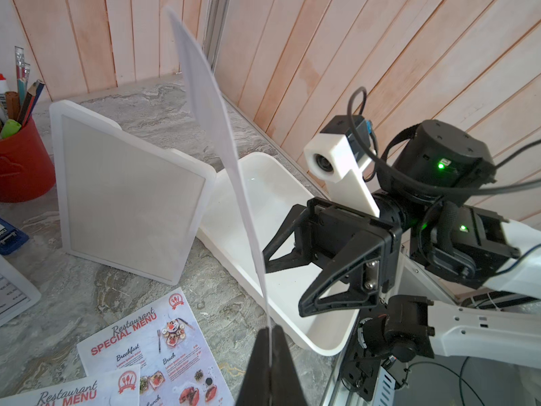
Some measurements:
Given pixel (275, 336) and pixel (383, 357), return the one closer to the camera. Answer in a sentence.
Of pixel (275, 336) and pixel (383, 357), nearest the camera position is pixel (275, 336).
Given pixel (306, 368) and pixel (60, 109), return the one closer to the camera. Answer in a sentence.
Of pixel (306, 368) and pixel (60, 109), nearest the camera position is pixel (60, 109).
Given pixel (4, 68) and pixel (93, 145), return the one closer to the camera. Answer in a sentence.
Of pixel (4, 68) and pixel (93, 145), nearest the camera position is pixel (93, 145).
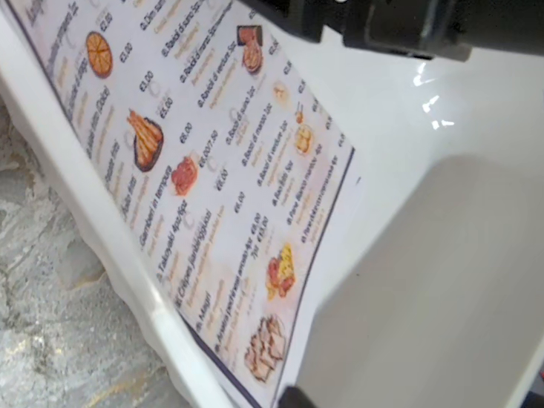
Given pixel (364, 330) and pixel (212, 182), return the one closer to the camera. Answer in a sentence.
Of pixel (364, 330) and pixel (212, 182), nearest the camera position is pixel (212, 182).
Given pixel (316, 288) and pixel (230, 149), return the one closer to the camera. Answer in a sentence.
Of pixel (316, 288) and pixel (230, 149), nearest the camera position is pixel (230, 149).
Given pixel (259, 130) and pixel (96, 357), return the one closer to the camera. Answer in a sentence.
Of pixel (259, 130) and pixel (96, 357), nearest the camera position is pixel (96, 357).
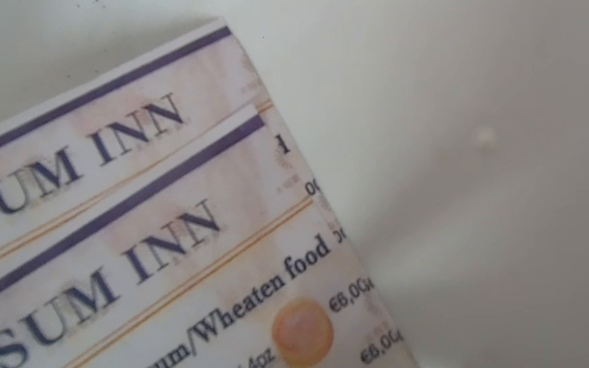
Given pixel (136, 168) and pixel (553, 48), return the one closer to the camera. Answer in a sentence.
Of pixel (136, 168) and pixel (553, 48), nearest the camera position is pixel (553, 48).
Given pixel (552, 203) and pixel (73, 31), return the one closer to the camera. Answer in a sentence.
Of pixel (552, 203) and pixel (73, 31), nearest the camera position is pixel (552, 203).
